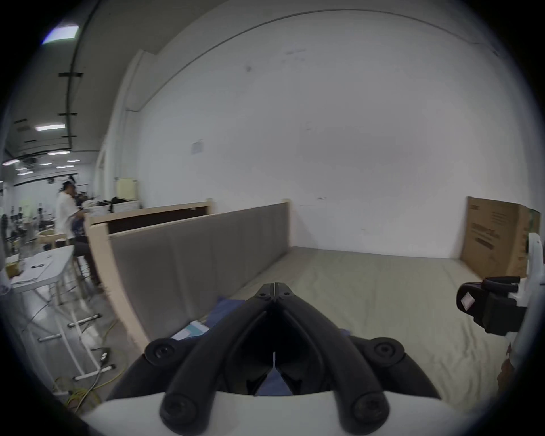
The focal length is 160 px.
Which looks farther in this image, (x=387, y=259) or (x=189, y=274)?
(x=387, y=259)

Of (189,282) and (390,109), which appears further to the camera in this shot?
(390,109)

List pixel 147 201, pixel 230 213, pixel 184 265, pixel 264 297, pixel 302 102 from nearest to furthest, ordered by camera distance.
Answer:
pixel 264 297
pixel 184 265
pixel 230 213
pixel 302 102
pixel 147 201

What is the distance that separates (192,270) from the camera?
1.535 ft

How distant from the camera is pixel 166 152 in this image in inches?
80.50

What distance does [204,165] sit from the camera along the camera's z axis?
1.669m

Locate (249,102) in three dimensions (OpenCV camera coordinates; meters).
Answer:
(-0.233, -1.141, 1.306)

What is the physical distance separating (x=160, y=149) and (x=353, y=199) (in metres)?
2.899

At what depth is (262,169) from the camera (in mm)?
1356

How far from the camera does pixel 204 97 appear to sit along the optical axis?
1.569m

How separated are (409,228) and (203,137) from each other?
2198 millimetres

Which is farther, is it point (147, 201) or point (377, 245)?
point (147, 201)

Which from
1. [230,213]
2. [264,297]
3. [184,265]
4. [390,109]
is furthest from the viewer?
[390,109]

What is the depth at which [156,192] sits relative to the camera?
2.335m

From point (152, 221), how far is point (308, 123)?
1.497 m

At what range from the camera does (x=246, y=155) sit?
140.4 centimetres

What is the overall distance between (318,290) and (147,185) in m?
3.391

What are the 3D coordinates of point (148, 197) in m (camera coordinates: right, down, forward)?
(-2.434, -0.425, 2.543)

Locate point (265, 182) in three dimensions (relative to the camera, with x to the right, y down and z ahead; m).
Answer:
(-0.065, -0.311, 1.364)

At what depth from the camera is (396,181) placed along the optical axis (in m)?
0.898

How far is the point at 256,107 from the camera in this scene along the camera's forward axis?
1284 mm

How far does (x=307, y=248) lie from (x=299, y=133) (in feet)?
3.022

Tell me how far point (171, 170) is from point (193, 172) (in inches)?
23.28
